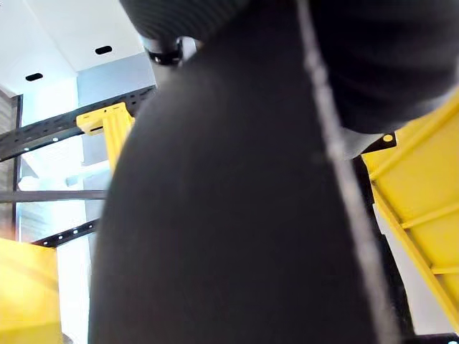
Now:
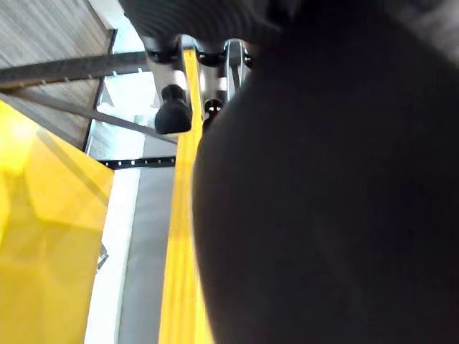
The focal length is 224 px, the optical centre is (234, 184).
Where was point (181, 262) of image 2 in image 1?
hidden
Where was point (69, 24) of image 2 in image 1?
out of view
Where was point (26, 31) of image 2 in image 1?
out of view
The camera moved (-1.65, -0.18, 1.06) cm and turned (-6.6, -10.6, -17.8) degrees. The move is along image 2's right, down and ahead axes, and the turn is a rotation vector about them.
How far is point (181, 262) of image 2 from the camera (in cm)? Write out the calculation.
Same point in image 1: hidden, so can't triangulate
Estimated depth: about 27.5 cm
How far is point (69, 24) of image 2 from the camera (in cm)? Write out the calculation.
Same point in image 1: out of view, so can't triangulate
Estimated depth: about 91.0 cm
